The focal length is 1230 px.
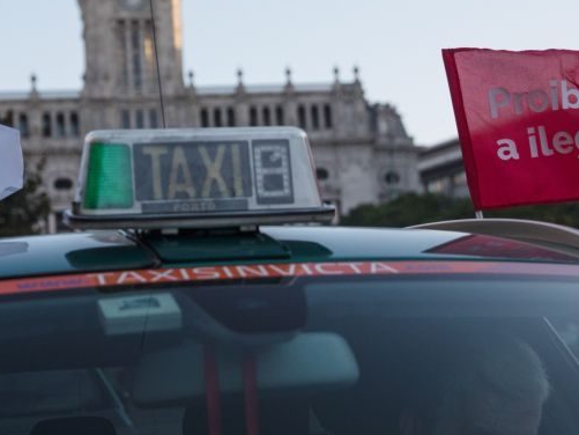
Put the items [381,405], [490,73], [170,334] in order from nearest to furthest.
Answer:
[170,334] → [381,405] → [490,73]

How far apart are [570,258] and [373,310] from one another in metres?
0.35

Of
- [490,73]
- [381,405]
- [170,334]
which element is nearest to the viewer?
[170,334]

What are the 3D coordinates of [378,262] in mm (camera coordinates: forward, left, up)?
(1768, -126, -63)

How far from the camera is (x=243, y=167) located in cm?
177

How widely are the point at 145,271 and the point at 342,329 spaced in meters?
0.32

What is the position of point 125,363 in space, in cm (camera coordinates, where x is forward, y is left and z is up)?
(170, 23, -20)

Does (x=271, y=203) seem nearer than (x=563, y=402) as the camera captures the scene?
Yes

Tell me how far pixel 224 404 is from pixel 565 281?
528 mm

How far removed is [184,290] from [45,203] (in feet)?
93.2

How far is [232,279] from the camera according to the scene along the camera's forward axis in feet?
5.46

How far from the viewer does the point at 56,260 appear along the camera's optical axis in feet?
5.71

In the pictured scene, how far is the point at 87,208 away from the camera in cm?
171

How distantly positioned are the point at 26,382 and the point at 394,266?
0.71 meters

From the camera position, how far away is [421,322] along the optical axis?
194 centimetres

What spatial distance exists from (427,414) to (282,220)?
406 millimetres

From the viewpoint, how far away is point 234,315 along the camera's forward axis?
64.9 inches

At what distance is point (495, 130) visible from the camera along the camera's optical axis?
11.1 ft

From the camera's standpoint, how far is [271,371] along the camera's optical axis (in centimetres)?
170

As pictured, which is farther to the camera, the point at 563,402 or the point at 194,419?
the point at 563,402

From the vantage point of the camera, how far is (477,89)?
3401 millimetres

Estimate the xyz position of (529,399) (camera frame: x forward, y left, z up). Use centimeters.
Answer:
(190, -36, -27)
